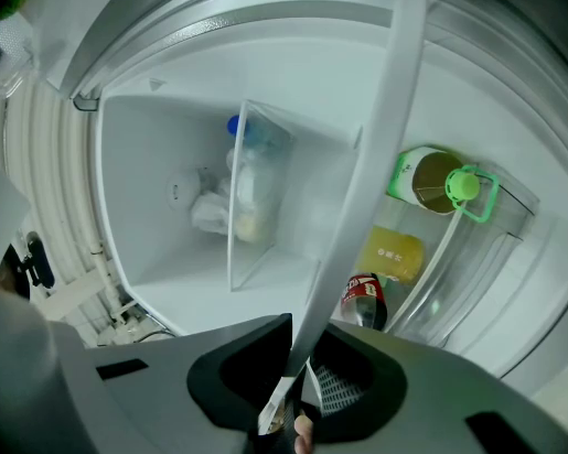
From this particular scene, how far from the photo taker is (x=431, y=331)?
0.19 metres

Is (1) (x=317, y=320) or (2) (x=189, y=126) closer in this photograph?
(1) (x=317, y=320)

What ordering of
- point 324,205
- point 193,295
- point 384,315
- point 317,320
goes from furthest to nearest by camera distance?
point 324,205
point 193,295
point 384,315
point 317,320

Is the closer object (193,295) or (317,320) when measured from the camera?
(317,320)

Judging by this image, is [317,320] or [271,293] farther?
[271,293]

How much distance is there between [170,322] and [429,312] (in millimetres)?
480

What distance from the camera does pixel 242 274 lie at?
439 mm

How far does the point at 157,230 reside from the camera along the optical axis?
38.4 centimetres

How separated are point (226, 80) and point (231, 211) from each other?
0.775ft

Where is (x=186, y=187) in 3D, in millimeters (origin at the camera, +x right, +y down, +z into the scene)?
(-251, -100, 399)

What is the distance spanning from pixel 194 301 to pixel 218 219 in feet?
0.69

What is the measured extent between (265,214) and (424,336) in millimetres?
444

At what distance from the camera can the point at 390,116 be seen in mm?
43

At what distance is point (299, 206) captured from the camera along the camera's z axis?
0.47 metres

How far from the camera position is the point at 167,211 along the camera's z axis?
395mm

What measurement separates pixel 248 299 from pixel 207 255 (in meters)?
0.21

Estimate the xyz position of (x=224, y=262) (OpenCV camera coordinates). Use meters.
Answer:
(-0.175, 0.104, 0.472)

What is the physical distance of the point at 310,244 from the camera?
1.650 ft

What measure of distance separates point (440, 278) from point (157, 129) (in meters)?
0.60

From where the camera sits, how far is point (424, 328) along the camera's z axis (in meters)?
0.20

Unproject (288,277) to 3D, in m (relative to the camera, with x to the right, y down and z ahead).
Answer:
(0.011, 0.140, 0.452)

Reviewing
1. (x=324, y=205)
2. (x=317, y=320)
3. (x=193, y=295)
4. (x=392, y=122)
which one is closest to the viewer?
(x=392, y=122)

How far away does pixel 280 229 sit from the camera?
525 mm
